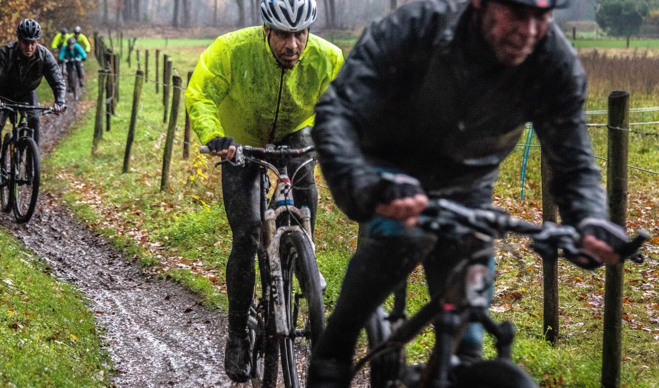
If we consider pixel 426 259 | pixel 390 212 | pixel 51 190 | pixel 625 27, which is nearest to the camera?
pixel 390 212

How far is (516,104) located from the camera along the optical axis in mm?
2469

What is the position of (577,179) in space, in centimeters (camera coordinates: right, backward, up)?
(83, -244, 5)

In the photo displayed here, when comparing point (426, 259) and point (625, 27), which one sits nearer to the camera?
point (426, 259)

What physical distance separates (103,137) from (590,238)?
16008 millimetres

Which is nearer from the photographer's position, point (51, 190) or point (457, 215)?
point (457, 215)

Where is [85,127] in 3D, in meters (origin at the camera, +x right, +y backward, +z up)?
(-6.42, -19.12, 1.75)

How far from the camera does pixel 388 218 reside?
243 centimetres

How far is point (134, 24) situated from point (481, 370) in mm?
78531

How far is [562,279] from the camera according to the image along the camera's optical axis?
7457 mm

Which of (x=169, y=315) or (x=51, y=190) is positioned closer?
(x=169, y=315)

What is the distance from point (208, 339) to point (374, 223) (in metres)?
4.04

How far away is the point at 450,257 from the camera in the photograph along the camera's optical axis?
2695mm

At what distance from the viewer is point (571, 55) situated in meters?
2.45

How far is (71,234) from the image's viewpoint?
9773mm

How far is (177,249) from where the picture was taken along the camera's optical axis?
906cm

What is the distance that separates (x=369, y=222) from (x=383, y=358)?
0.61 m

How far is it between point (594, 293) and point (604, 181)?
5096mm

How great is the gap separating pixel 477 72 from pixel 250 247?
2400 millimetres

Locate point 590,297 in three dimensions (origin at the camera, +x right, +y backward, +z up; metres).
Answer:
(2.49, -6.92, -0.98)

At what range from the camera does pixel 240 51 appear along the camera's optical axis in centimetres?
436

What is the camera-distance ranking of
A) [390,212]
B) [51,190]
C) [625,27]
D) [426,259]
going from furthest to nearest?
1. [625,27]
2. [51,190]
3. [426,259]
4. [390,212]

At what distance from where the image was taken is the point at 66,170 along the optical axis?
553 inches
